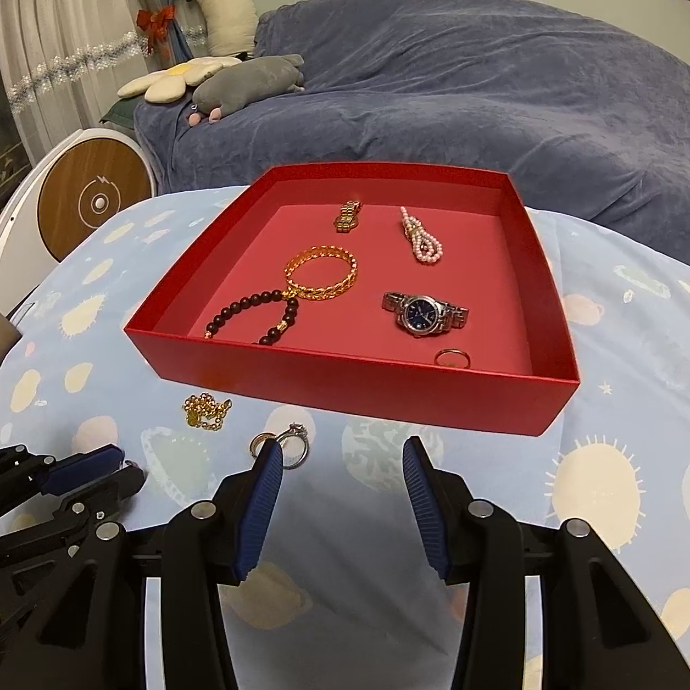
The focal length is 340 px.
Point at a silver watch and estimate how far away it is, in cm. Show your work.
Position in the image: (424, 316)
Edges: (395, 313), (466, 320)
Size in pixels = sqrt((466 - 395)**2 + (320 - 313)**2) = 71 px
True size ~ 4.5 cm
Distance from the camera = focal length * true size / size in pixels = 340 * 4.5 / 71 = 21.5 cm
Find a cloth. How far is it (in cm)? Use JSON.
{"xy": [534, 103], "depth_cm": 66.2}
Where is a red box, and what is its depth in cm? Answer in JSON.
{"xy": [280, 209], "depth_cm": 33.6}
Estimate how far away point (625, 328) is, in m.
0.183
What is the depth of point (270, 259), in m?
0.276
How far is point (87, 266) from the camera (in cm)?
35.1
